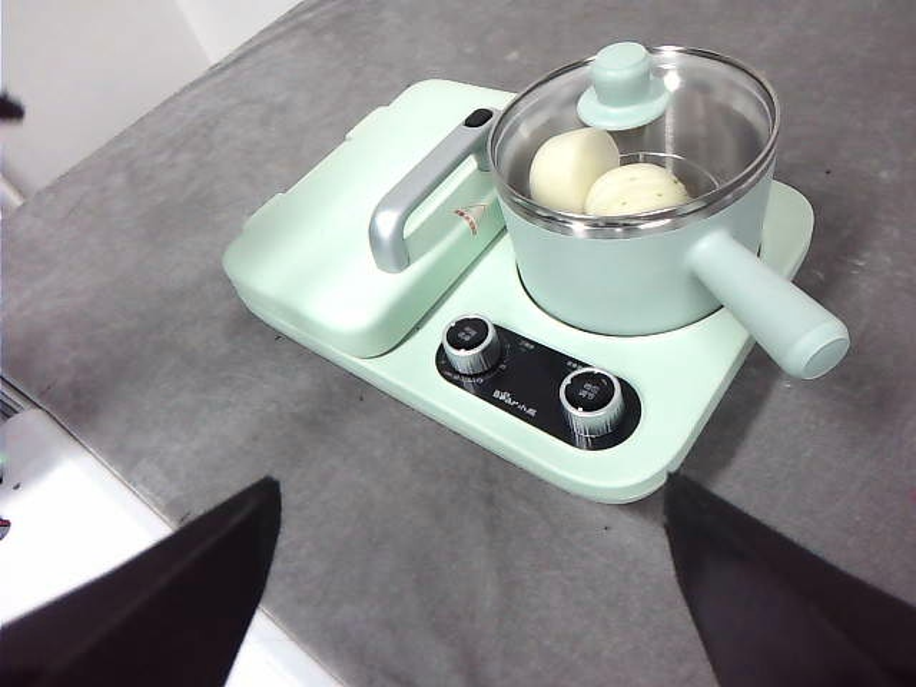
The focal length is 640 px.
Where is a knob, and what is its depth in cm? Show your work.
Position in the image: (590, 390)
Opposite edges: (586, 369), (597, 435)
Apparent size = sqrt((597 - 586)^2 + (435 - 369)^2) = 67 px
Actual size: about 3.7 cm
Distance = focal length * actual size / apparent size = 640 * 3.7 / 67 = 35.3 cm
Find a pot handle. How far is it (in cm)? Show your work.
Position in the image: (793, 328)
Opposite edges: (695, 248), (834, 364)
Apparent size = sqrt((834 - 695)^2 + (364 - 248)^2) = 181 px
Actual size: about 8.6 cm
Distance = focal length * actual size / apparent size = 640 * 8.6 / 181 = 30.4 cm
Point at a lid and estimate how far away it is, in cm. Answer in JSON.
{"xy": [689, 110], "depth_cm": 38.9}
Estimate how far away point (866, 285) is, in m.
0.432
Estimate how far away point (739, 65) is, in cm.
36.5
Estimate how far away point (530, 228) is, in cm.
35.5
